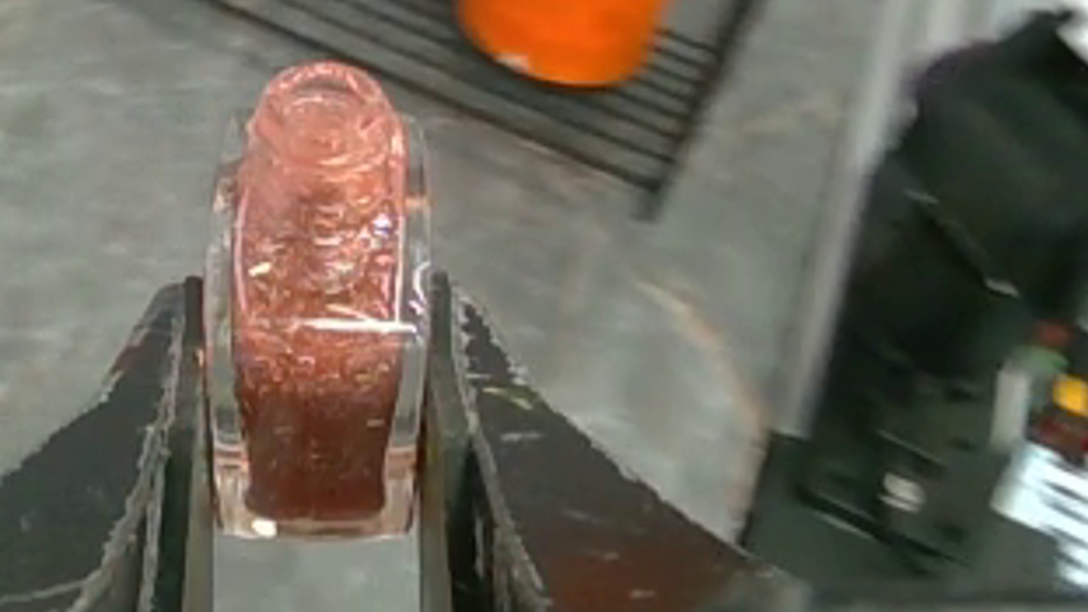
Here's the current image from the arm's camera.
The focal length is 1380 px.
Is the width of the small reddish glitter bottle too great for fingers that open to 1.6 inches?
No

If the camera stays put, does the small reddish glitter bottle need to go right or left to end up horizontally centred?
right

